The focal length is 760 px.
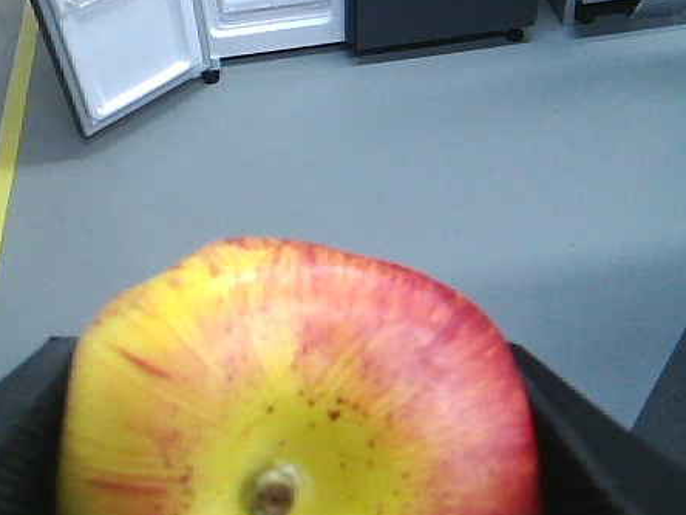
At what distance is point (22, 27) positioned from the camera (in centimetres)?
212.1

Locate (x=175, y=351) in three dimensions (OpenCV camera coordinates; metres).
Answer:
(-0.020, 0.011, 0.091)

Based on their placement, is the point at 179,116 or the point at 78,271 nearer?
the point at 78,271

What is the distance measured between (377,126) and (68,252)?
758 millimetres

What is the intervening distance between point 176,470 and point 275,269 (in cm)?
2.7

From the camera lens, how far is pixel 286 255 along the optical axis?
0.100 metres

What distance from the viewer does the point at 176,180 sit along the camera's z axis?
5.576ft

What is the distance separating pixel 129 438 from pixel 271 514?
1.9 cm

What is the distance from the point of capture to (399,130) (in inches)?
70.33

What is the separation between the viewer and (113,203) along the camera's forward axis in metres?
1.659

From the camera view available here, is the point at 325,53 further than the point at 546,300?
Yes

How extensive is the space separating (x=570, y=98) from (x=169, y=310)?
1.873 metres

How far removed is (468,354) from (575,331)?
4.568ft

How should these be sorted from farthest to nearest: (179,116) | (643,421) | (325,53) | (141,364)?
(325,53) → (179,116) → (643,421) → (141,364)

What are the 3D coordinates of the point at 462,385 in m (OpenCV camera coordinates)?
(0.014, 0.015, 0.095)

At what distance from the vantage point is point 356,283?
0.099 meters

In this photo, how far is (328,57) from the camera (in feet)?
6.479

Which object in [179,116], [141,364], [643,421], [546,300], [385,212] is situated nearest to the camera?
[141,364]

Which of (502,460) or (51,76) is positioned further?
(51,76)

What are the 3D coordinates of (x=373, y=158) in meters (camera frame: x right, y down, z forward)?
(0.068, -0.225, 1.729)

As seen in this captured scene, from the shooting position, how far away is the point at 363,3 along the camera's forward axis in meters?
1.830

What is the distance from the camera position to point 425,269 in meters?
1.523
